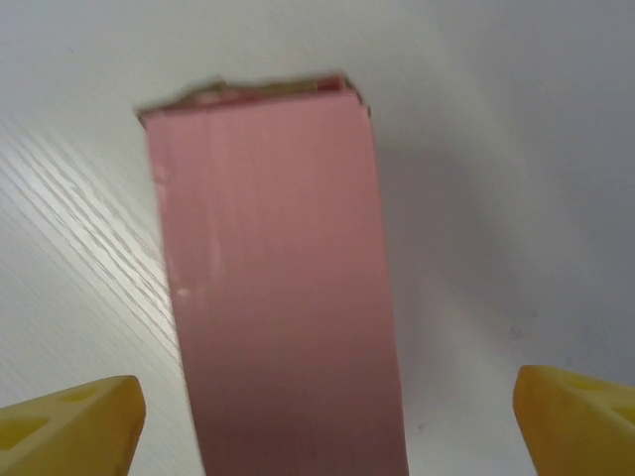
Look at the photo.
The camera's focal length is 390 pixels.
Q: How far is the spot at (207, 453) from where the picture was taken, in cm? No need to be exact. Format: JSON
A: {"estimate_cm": 8}
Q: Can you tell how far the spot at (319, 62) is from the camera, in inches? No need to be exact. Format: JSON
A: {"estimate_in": 6}
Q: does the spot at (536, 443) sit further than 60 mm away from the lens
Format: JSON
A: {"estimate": true}
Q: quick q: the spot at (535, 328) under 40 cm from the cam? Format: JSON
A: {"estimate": true}
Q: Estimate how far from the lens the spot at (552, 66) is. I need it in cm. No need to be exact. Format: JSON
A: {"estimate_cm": 17}
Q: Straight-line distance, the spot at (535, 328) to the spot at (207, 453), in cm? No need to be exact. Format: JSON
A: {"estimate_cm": 17}
